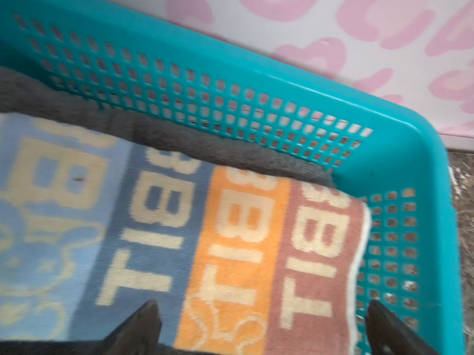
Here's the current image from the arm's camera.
To be placed on the teal basket near x=102, y=52, does the multicolour block-lettered towel near x=104, y=224 have to go down or up in the frame?
1) down
2) up
Answer: 2
In what sideways direction, relative to this photo, does the multicolour block-lettered towel near x=104, y=224 have to be moved to line up with the gripper?
1) right
2) left
Answer: 1
State whether the gripper appears to the left or right of the teal basket near x=102, y=52 in the photo.
1) left
2) right
Answer: 2
Will the fingertips go beyond the multicolour block-lettered towel near x=104, y=224 if the gripper is pushed forward 3 cm?
1) No
2) Yes
Answer: 1
